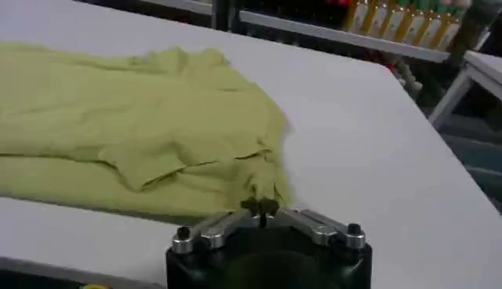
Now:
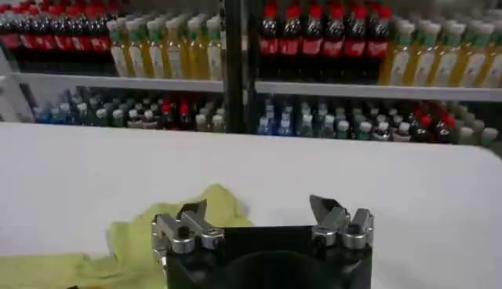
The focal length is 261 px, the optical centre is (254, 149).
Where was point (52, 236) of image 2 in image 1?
[104, 56]
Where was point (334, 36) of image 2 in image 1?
out of view
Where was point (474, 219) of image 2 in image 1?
[355, 89]
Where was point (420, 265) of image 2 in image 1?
[314, 97]
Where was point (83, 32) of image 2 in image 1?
out of view
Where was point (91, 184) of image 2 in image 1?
[120, 39]
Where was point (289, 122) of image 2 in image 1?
hidden
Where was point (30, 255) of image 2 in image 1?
[94, 60]
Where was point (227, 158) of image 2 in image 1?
[214, 42]
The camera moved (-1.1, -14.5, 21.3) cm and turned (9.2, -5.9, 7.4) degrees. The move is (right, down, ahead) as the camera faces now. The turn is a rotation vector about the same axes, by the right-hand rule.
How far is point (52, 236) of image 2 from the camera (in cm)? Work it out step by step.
Match in image 1: (104, 56)
Lens distortion: small
Corrected for the turn = (104, 56) rotated by (-9.2, 5.9, -7.4) degrees = (135, 121)
Shift in y = 121 - 236 = -115 px
Pixels from centre = 121 - 149 = -28 px
Depth = (focal length * move down - pixels from centre * move ahead) / shift = (261 * (-14.5) - (-28) * 21.3) / (-115) = (-3784.5 - (-596.4)) / (-115) = -3188.1 / (-115) = 27.7 cm
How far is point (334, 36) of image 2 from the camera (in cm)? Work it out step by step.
Match in image 1: out of view, so can't triangulate
Depth: about 83.3 cm
